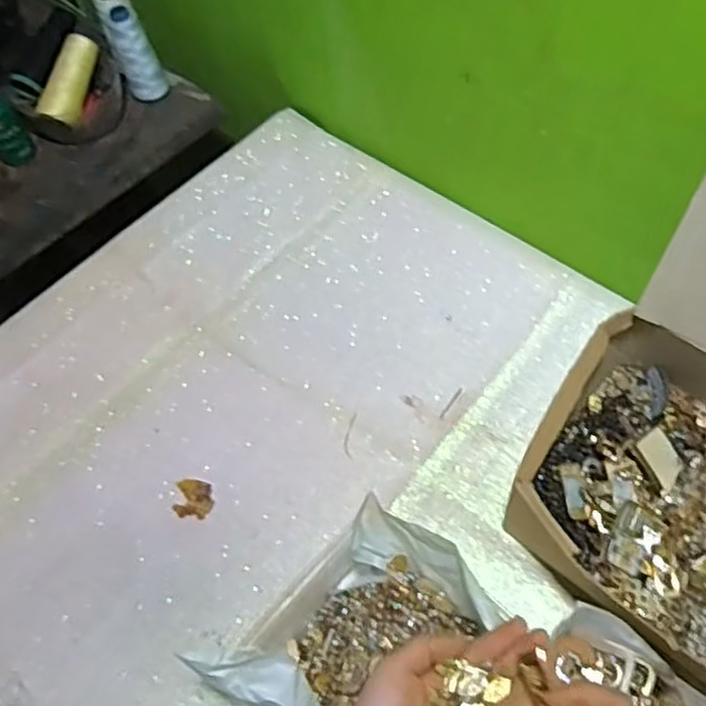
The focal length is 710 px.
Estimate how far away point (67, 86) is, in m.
0.823
